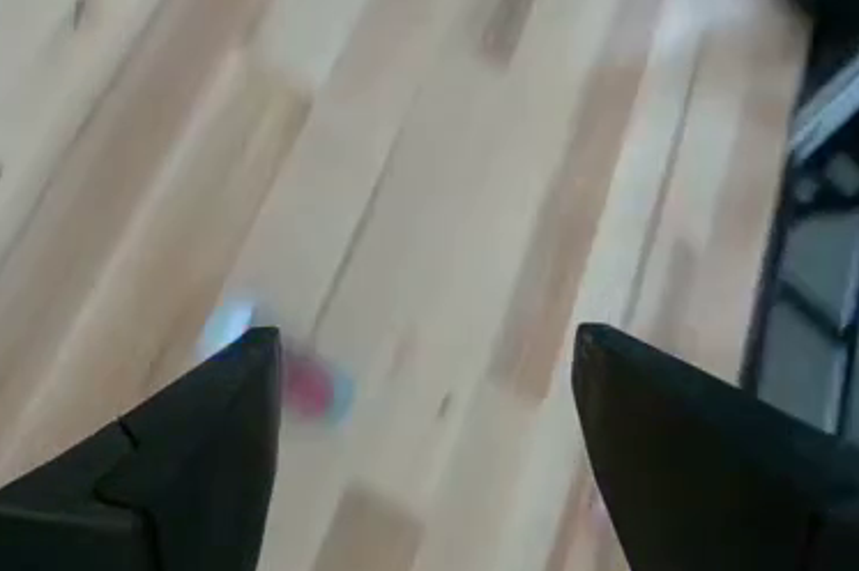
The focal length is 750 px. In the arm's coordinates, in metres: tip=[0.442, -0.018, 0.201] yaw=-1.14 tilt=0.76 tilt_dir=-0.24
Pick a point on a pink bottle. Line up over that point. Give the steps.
Pink bottle: pixel (302, 383)
Spot straight below the gripper: (115, 384)
Error right in the picture ~ 0.073 m
Error up in the picture ~ 0.001 m
Picture right, in the arm's axes = (cos(yaw), sin(yaw)) = (cos(-1.14), sin(-1.14)) = (0.418, -0.909)
Picture up, in the arm's axes = (-sin(yaw), cos(yaw)) = (0.909, 0.418)
Move = error right * picture right + error up * picture up = 0.073 * (0.418, -0.909) + 0.001 * (0.909, 0.418) = (0.031, -0.066) m
Target = tip + move = (0.442, -0.018) + (0.031, -0.066) = (0.473, -0.084) m
Distance to move = sqrt(0.031**2 + (-0.066)**2) = 0.073 m
Lined up before the move (within 0.02 m)? 0.073 >= 0.02, so no
